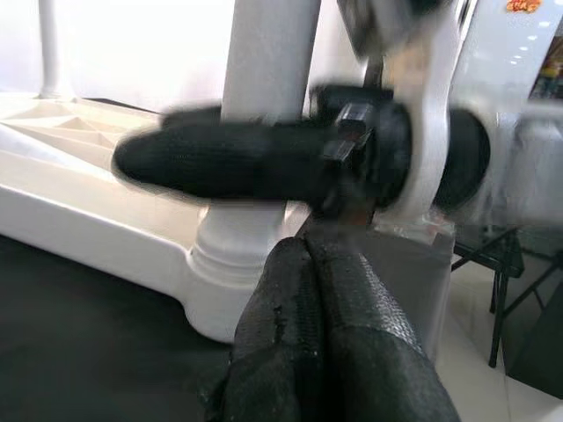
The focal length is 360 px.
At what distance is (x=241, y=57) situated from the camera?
0.15 meters

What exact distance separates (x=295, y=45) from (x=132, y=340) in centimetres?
17.8

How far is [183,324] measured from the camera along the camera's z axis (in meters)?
0.22

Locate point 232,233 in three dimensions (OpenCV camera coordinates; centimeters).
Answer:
(-2.8, 1.3, 19.4)

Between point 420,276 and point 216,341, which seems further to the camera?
point 420,276

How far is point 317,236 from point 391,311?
3.3 cm

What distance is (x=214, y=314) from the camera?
0.680 feet

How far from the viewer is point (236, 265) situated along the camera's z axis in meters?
0.20

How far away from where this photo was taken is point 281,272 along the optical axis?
0.07 metres

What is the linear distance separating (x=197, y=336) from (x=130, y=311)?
0.151 ft

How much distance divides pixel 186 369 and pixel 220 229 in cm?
7.8

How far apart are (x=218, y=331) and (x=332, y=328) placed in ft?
0.54

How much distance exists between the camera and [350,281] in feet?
0.21

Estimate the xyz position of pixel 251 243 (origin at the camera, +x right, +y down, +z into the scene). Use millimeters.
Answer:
(-18, 18, 196)

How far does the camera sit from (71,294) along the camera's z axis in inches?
8.87

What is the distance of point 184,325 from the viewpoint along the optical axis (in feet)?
0.72

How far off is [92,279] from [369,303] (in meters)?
0.23

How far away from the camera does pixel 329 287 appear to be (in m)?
0.07

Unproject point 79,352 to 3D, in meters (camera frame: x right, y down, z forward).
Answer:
(-0.110, 0.076, 0.189)
